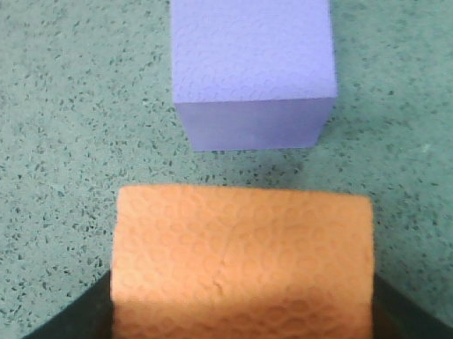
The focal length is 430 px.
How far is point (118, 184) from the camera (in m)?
0.214
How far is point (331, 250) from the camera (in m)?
0.095
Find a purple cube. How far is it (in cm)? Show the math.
Location: (256, 81)
Endpoints: (172, 75), (334, 72)
Apparent size = √((334 - 172)² + (75 - 72)²) = 162 px
Real size ≈ 5.9 cm
Distance from the camera = focal length · real size / apparent size = 430 · 5.9 / 162 = 15.7 cm
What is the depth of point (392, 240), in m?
0.204
